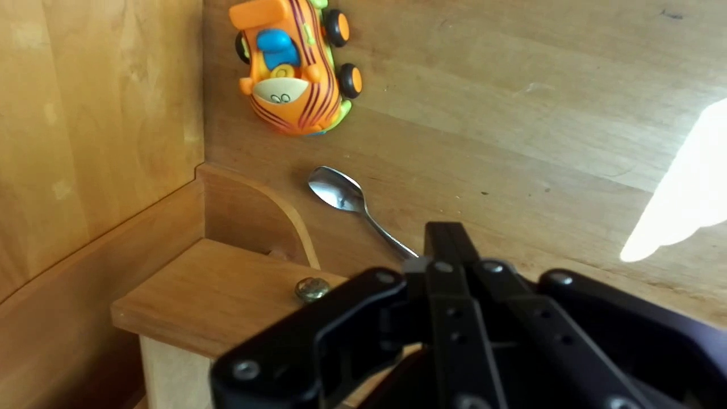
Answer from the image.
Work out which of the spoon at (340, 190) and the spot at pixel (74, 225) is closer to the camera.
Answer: the spot at pixel (74, 225)
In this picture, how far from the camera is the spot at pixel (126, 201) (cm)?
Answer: 36.6 centimeters
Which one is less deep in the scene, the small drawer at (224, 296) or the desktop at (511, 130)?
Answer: the small drawer
